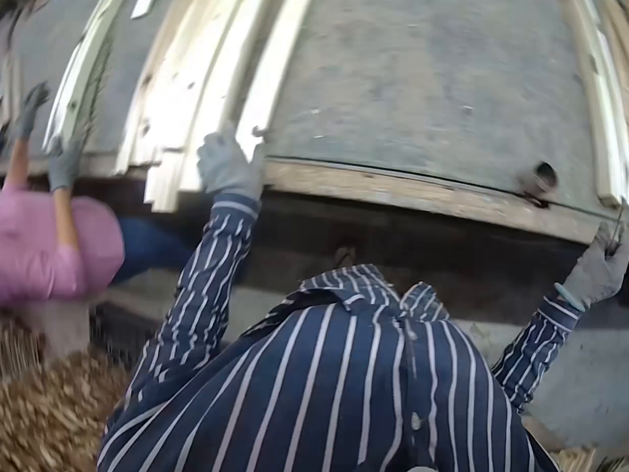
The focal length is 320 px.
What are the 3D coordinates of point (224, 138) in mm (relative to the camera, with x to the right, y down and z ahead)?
(-132, -143, 436)

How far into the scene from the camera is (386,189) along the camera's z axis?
20.99 inches

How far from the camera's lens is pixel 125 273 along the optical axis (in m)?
0.988

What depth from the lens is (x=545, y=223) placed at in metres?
0.492

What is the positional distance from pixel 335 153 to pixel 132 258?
0.836 m

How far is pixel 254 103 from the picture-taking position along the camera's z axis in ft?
1.777

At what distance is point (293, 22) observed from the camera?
54.3 cm

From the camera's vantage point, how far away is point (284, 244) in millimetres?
1384

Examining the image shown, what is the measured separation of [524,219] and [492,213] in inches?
2.85

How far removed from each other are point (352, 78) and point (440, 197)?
278 millimetres

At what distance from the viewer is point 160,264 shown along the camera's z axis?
3.428 feet

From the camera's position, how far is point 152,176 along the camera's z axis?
1.822 feet

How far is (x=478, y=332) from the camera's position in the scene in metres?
1.221

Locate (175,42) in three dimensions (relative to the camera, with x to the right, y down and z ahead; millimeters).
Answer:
(-314, -435, 558)

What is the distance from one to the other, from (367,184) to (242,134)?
239 mm

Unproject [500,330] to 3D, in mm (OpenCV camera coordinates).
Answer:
(844, 424, 1202)

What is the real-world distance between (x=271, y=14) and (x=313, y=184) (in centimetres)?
40.6
